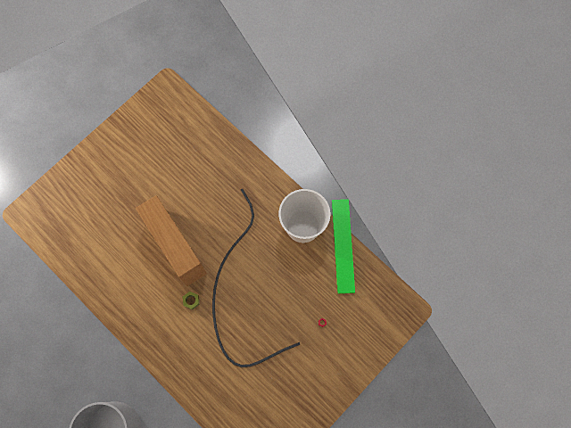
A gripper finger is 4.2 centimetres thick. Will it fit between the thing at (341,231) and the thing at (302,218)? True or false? False.
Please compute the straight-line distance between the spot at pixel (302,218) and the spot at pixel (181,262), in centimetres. 23.3 centimetres.
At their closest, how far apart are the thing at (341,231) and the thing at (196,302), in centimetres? 23.3 centimetres.
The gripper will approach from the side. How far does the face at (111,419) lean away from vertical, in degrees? 90°.
